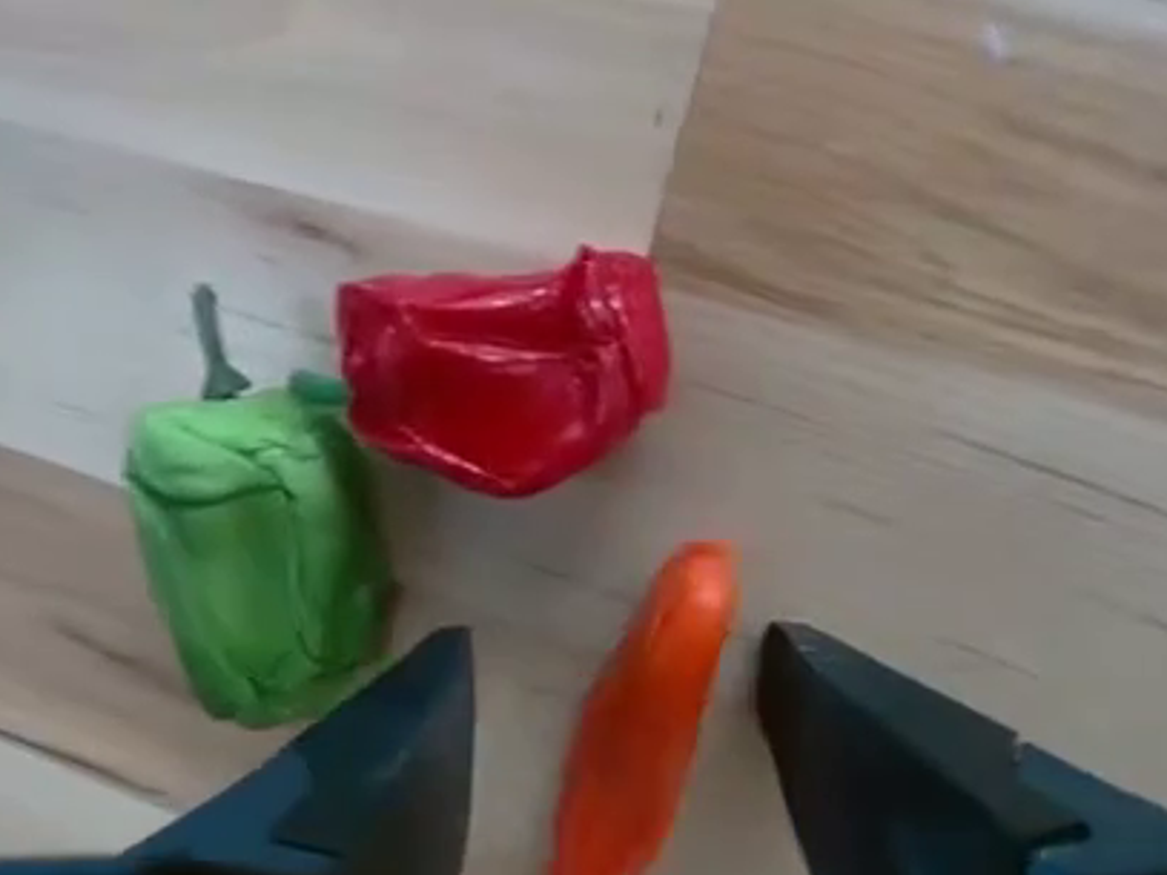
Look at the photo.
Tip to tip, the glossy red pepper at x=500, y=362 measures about 3.2 centimeters.
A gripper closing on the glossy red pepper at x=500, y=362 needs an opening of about 2.2 centimeters.
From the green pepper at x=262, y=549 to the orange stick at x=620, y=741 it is 4.5 centimeters.
